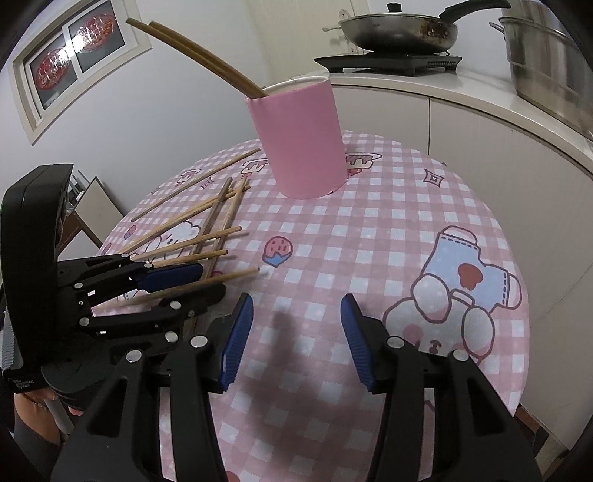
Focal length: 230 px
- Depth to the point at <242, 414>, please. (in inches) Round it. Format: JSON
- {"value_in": 4}
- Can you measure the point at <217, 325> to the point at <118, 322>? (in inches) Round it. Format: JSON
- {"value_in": 2}
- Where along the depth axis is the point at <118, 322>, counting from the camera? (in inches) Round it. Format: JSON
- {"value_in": 3}
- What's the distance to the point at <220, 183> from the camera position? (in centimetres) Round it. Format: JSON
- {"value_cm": 31}
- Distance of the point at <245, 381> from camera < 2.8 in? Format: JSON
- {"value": false}
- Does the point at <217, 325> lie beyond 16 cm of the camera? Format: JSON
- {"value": false}
